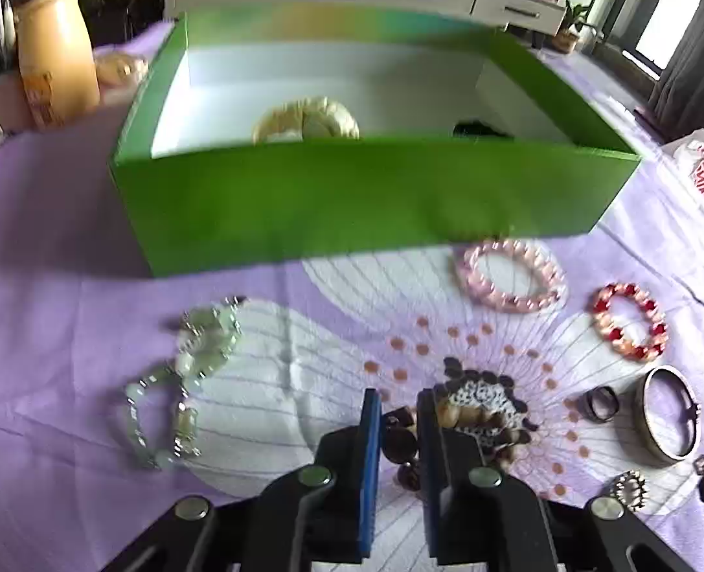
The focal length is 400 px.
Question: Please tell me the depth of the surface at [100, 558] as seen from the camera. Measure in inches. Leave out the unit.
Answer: 4.1

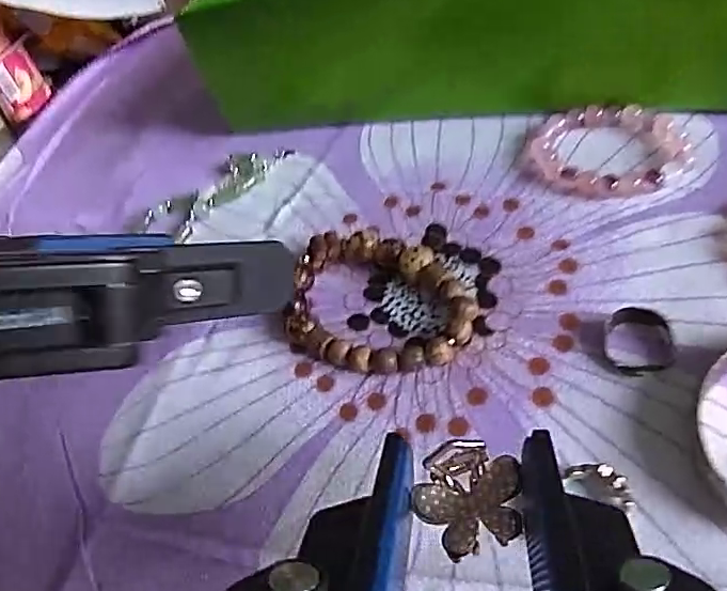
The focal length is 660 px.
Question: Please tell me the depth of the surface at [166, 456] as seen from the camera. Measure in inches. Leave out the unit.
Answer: 8.0

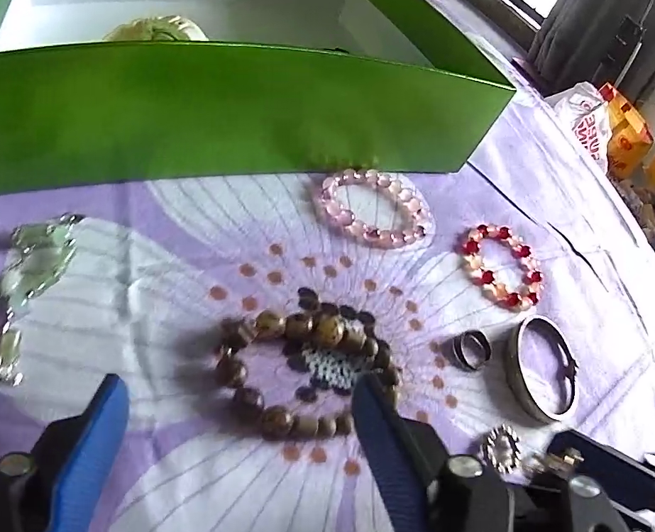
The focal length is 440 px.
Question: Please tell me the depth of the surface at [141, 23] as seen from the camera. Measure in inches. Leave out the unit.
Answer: 7.8

